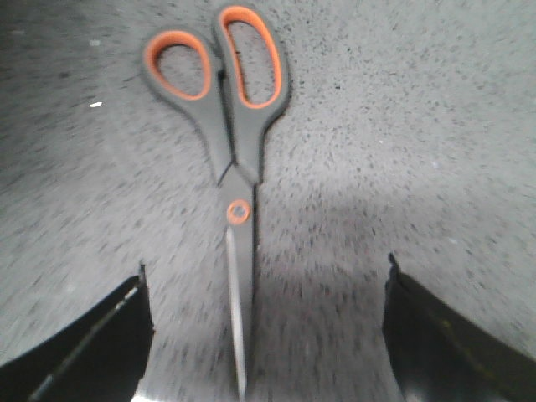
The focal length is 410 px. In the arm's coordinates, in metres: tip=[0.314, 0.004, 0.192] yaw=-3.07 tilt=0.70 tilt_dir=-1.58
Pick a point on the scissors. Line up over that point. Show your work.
Scissors: at (235, 146)
Going straight down, the gripper lands at: (261, 316)
Error right in the image ≈ -0.012 m
Error up in the image ≈ 0.083 m
Image right, in the arm's axes = (cos(yaw), sin(yaw)) = (cos(-3.07), sin(-3.07)) = (-0.997, -0.072)
Image up, in the arm's axes = (-sin(yaw), cos(yaw)) = (0.072, -0.997)
Move = error right × image right + error up × image up = -0.012 × (-0.997, -0.072) + 0.083 × (0.072, -0.997) = (0.018, -0.082) m
Goal = tip + move = (0.314, 0.004) + (0.018, -0.082) = (0.332, -0.078) m
Length of the move = √(0.018² + (-0.082)²) = 0.084 m
Lined up to begin with (within 0.02 m)? 0.084 ≥ 0.02, so no
